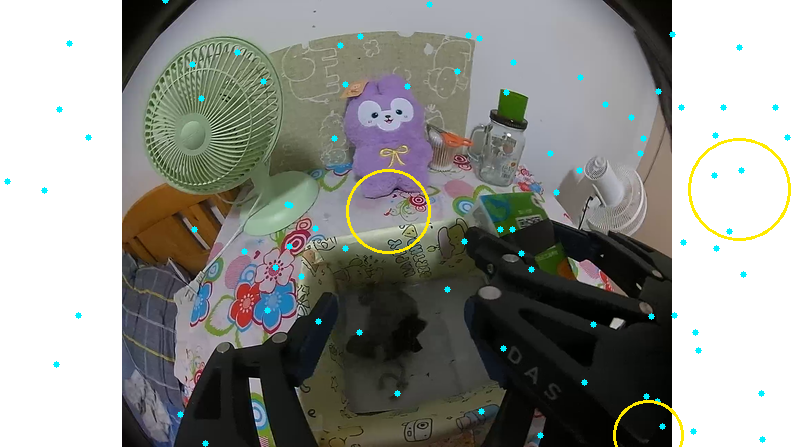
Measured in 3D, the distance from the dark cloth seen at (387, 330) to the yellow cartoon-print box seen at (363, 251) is 0.089 m.
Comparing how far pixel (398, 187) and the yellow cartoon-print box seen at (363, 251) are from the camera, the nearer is the yellow cartoon-print box seen at (363, 251).
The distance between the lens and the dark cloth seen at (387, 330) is 0.205 m.
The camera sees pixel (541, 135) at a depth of 0.440 m.
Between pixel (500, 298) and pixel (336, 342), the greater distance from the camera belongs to pixel (336, 342).
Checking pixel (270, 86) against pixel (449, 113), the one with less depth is pixel (270, 86).
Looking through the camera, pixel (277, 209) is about 0.321 m away.
